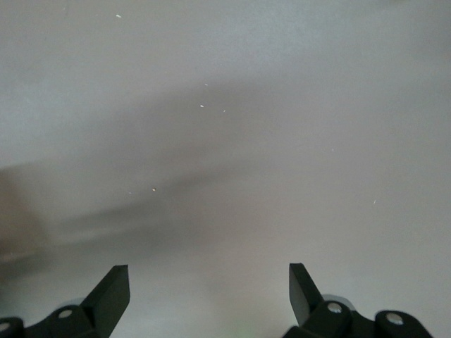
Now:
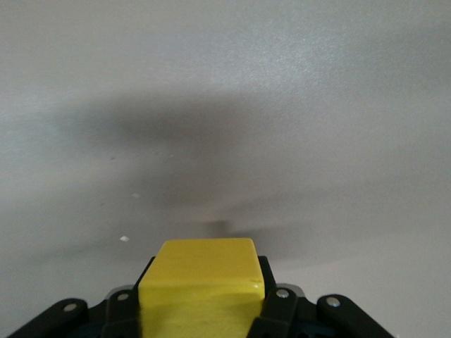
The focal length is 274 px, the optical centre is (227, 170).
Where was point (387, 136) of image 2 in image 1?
[319, 44]
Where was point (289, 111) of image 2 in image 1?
[273, 37]
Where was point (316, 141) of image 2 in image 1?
[286, 49]
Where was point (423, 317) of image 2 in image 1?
[348, 136]
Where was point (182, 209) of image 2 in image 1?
[229, 88]
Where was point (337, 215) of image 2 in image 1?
[300, 85]
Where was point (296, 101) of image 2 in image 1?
[276, 32]
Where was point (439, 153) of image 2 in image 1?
[344, 50]
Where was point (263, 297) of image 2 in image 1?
on the gripper
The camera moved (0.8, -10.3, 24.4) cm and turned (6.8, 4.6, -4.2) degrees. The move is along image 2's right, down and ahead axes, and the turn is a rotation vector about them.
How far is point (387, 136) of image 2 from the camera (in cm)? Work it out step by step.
Match in image 1: (319, 44)
Lens distortion: small
Corrected for the turn = (319, 44) rotated by (-6.8, -4.6, 4.2) degrees = (299, 90)
Parallax in x = 299 − 387 = -88 px
Pixels from centre = 299 − 227 = 72 px
Depth = (focal length × move right − pixels from centre × move ahead) / parallax = (274 × 0.8 − 72 × 24.4) / (-88) = (219.2 − 1756.8) / (-88) = -1537.6 / (-88) = 17.5 cm
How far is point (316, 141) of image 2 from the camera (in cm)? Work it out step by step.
Match in image 1: (286, 49)
Lens distortion: small
Corrected for the turn = (286, 49) rotated by (-6.8, -4.6, 4.2) degrees = (268, 91)
Parallax in y = 91 − 141 = -50 px
Pixels from centre = 91 − 170 = -79 px
Depth = (focal length × move down − pixels from centre × move ahead) / parallax = (274 × (-10.3) − (-79) × 24.4) / (-50) = (-2822.2 − (-1927.6)) / (-50) = -894.6 / (-50) = 17.9 cm
